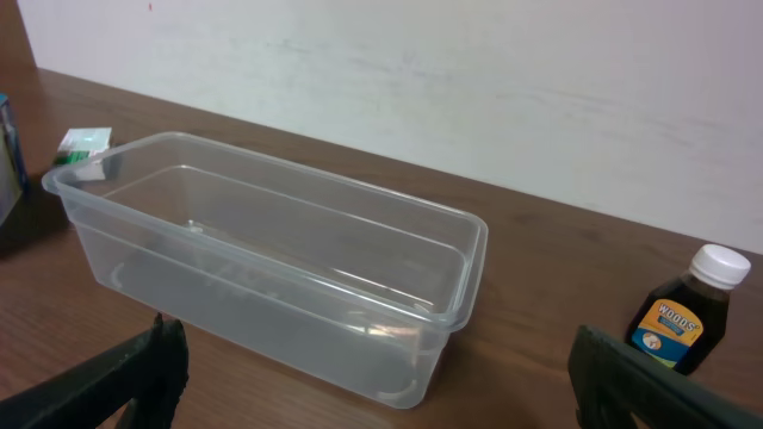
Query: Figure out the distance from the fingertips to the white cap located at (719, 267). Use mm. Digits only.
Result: 294
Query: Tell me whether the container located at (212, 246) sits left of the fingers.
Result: yes
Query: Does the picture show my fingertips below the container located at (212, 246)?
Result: yes
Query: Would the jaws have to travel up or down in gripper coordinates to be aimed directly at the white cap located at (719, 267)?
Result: down
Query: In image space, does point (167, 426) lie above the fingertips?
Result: no
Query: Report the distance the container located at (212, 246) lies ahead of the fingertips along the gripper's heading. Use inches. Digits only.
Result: 5.6
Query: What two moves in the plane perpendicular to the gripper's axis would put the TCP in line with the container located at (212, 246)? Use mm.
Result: 106 left, 50 down
